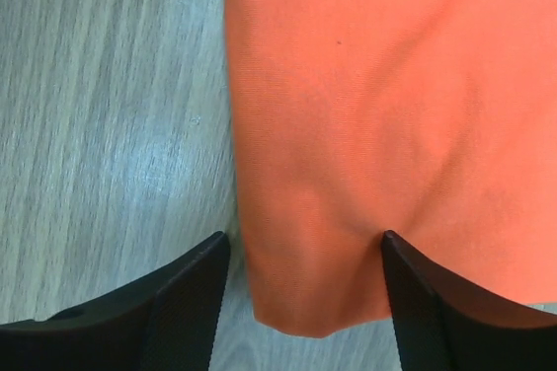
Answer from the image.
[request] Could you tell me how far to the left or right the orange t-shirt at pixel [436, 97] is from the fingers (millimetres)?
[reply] Right by 48 mm.
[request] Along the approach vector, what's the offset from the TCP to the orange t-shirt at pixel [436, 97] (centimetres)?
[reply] 3.3 cm.
